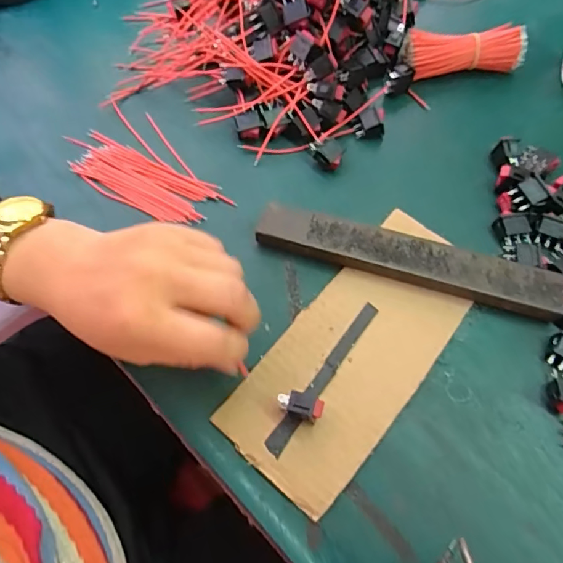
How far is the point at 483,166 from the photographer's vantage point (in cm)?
36.2

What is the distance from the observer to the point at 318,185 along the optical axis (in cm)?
35.3

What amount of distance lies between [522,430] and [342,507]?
119mm

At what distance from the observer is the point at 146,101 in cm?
38.8

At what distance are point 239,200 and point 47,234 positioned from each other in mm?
137

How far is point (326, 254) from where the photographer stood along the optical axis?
313 millimetres

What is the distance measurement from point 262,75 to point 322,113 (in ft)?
0.18

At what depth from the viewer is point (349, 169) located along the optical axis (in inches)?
14.25

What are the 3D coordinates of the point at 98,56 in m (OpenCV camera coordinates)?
(-0.162, -0.199, 0.413)

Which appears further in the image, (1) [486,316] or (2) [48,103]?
(2) [48,103]

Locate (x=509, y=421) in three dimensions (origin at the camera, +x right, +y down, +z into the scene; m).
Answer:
(0.138, 0.085, 0.281)

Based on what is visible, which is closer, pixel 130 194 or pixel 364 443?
pixel 364 443

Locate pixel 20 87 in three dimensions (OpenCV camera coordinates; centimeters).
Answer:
(-22.3, -16.6, 39.8)

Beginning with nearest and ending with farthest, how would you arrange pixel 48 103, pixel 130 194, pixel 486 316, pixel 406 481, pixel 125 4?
1. pixel 406 481
2. pixel 486 316
3. pixel 130 194
4. pixel 48 103
5. pixel 125 4

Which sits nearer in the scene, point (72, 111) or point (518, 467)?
point (518, 467)

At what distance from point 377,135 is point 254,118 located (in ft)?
0.33

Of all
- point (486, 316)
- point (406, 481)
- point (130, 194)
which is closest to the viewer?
point (406, 481)

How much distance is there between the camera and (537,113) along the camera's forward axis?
1.273 ft

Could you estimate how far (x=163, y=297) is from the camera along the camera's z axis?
0.736 feet

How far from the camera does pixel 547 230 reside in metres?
0.33

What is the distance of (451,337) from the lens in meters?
0.30

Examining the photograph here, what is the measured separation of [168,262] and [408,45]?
11.33 inches

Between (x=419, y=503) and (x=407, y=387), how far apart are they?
0.06 meters
